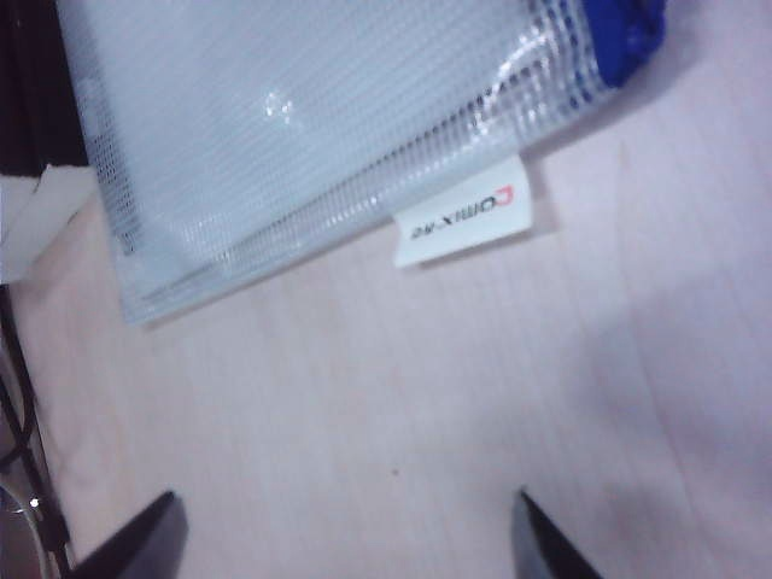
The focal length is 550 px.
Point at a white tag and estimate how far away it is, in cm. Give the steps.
Position in the image: (465, 224)
Endpoints: (447, 190), (475, 247)
Size in pixels = sqrt((475 - 447)^2 + (247 - 190)^2) = 64 px
True size ≈ 1.6 cm
Depth = focal length * true size / size in pixels = 550 * 1.6 / 64 = 13.8 cm
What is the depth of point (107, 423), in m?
0.315
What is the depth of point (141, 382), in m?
0.274
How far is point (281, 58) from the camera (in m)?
0.168
